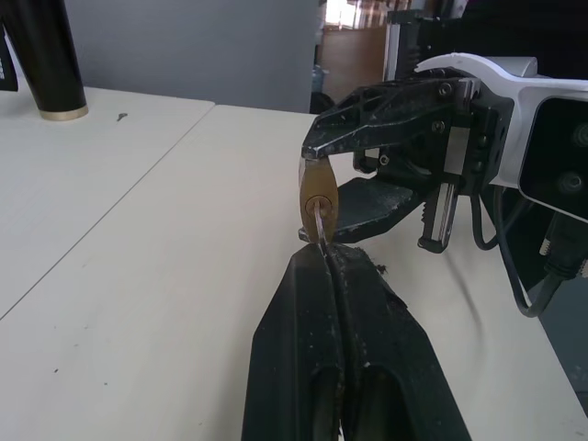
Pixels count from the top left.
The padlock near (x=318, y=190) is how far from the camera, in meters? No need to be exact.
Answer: That's 0.10 meters.
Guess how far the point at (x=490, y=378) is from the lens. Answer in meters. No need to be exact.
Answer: Around 0.24 meters.
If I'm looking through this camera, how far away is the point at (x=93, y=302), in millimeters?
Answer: 255 millimeters from the camera.
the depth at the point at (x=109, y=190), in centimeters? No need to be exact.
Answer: Close to 38 centimeters.
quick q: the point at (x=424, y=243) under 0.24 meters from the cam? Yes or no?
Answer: Yes.
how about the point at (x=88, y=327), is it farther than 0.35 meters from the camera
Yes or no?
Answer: No.
